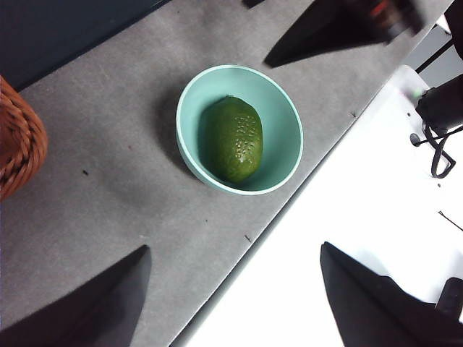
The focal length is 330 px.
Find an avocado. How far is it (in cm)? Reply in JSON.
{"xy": [233, 138], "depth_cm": 28.3}
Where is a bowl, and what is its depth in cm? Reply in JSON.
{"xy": [281, 115], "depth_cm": 32.4}
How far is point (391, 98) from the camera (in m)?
0.46
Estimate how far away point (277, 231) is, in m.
0.34
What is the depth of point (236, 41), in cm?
37.7
